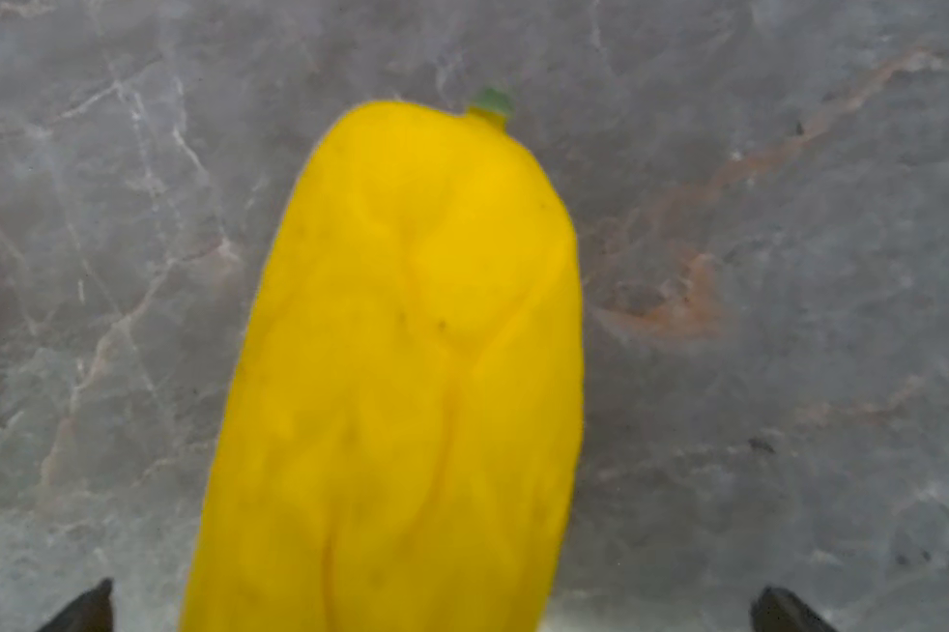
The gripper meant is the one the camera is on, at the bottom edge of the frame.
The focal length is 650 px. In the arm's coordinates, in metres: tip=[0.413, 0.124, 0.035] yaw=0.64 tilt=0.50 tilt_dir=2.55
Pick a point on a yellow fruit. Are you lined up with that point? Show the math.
Yellow fruit: pixel (400, 402)
Where the gripper would land: (424, 628)
Gap right in the picture ~ 0.002 m
Gap up in the picture ~ 0.036 m
Picture right, in the arm's axes = (cos(yaw), sin(yaw)) = (cos(0.64), sin(0.64)) = (0.802, 0.597)
Picture up, in the arm's axes = (-sin(yaw), cos(yaw)) = (-0.597, 0.802)
Move = gap right * picture right + gap up * picture up = 0.002 * (0.802, 0.597) + 0.036 * (-0.597, 0.802) = (-0.020, 0.030) m
Goal = tip + move = (0.413, 0.124) + (-0.020, 0.030) = (0.393, 0.154) m
Distance to move = sqrt((-0.020)**2 + 0.030**2) = 0.036 m
Lined up (within 0.02 m)? 0.036 >= 0.02, so no
